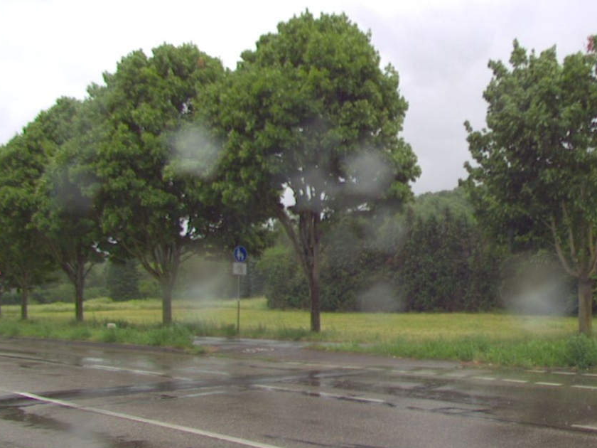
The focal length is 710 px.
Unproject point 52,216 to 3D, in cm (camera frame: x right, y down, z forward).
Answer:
(-1051, -24, 3223)

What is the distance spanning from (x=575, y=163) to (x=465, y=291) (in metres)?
35.9

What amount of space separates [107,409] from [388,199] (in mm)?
14992

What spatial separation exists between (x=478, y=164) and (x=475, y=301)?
33.4 m

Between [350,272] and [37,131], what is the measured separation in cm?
3541

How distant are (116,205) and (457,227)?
3507cm

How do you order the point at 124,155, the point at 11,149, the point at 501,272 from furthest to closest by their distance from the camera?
1. the point at 501,272
2. the point at 11,149
3. the point at 124,155

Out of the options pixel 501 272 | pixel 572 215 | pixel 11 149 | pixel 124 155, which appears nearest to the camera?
pixel 572 215

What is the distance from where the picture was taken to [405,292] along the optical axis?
2358 inches

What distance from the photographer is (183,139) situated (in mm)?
25065

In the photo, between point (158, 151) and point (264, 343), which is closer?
point (264, 343)

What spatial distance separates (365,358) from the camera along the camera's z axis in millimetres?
17999

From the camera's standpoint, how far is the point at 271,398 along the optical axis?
10616 mm

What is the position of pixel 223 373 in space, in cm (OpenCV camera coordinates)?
(-157, 308, 1506)

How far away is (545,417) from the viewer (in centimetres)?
1995

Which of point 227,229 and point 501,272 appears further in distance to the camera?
point 501,272

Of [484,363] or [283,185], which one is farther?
[283,185]

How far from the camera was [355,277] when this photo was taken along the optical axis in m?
69.0

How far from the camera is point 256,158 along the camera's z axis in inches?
873

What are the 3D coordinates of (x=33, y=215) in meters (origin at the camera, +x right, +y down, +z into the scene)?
(-13.29, -0.36, 37.76)

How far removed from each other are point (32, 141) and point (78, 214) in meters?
7.42

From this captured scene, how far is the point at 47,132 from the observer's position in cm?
3941

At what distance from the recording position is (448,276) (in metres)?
56.9
